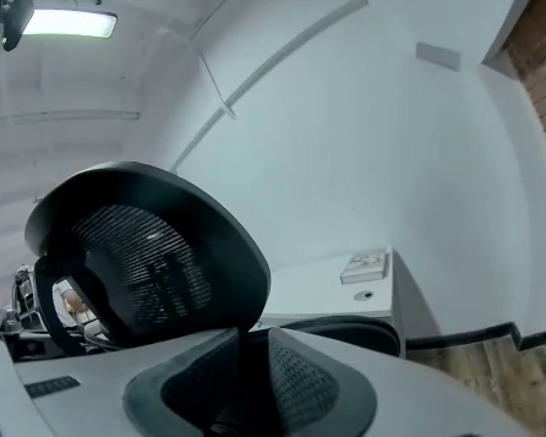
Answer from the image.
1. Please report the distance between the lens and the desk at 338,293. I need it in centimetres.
I'd estimate 67.4 centimetres.
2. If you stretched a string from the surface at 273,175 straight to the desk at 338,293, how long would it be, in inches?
Just about 35.7 inches.
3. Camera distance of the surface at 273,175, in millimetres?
That's 1311 millimetres.
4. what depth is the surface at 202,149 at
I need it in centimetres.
About 166.6 centimetres from the camera.
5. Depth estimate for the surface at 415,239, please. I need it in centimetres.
I'd say 89.5 centimetres.
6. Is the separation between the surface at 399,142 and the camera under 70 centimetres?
No
